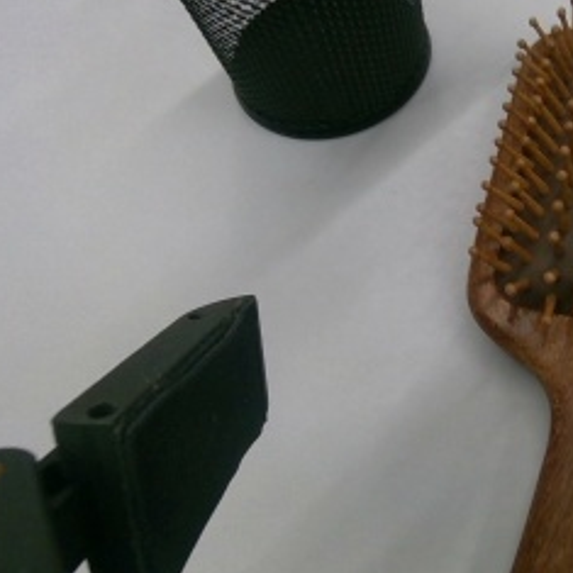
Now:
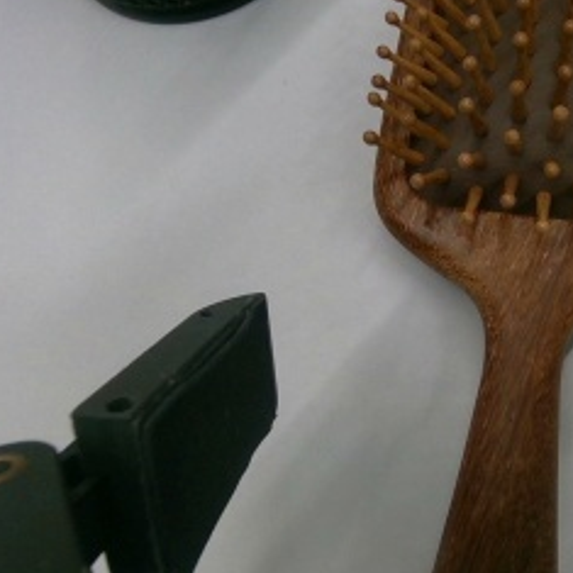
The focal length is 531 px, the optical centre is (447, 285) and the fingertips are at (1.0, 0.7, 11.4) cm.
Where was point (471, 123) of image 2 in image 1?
[552, 246]
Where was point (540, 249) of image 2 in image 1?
out of view
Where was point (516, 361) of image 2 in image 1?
out of view
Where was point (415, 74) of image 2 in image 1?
[505, 201]
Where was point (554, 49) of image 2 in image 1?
out of view
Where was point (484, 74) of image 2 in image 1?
[564, 210]
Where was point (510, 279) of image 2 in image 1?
out of view
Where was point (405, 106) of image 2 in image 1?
[497, 225]
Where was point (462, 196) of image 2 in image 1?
[540, 301]
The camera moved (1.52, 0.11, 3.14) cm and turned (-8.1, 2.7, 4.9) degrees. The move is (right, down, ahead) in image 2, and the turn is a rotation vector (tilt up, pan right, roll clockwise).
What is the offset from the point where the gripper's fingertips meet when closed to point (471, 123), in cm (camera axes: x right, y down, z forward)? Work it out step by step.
In image 1: (552, 246)
Lens distortion: small
Corrected for the turn = (552, 246) rotated by (8.1, -2.7, -4.9) degrees = (521, 162)
Parallax in x = 521 − 471 = 50 px
Pixels from centre = 521 − 447 = 74 px
Depth = (focal length × move right − pixels from centre × move ahead) ÷ parallax = (531 × 1.52 − 74 × 3.14) ÷ 50 = (807.12 − 232.36) ÷ 50 = 574.76 ÷ 50 = 11.5 cm
Right of the camera = (x − centre x) × depth ÷ focal length = (471 − 447) × 11.5 ÷ 531 = 0.5 cm
Down from the camera = (y − centre y) × depth ÷ focal length = (123 − 285) × 11.5 ÷ 531 = -3.5 cm
Offset = (right, down, depth) − fingertips = (0.5, -3.5, 11.5) − (1.0, 0.7, 11.4) = (-0.5, -4.2, 0.1) cm
Between the fingers? no
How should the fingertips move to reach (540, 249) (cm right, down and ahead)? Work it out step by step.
In image 1: out of view, so can't triangulate
Depth by eye ≈ 12.0 cm
Right of the camera = (x − centre x) × depth ÷ focal length = (540 − 447) × 12.0 ÷ 531 = 2.1 cm
Down from the camera = (y − centre y) × depth ÷ focal length = (249 − 285) × 12.0 ÷ 531 = -0.8 cm
Offset = (right, down, depth) − fingertips = (2.1, -0.8, 12.0) − (1.0, 0.7, 11.4) = (1.1, -1.5, 0.6) cm
Between the fingers? maybe
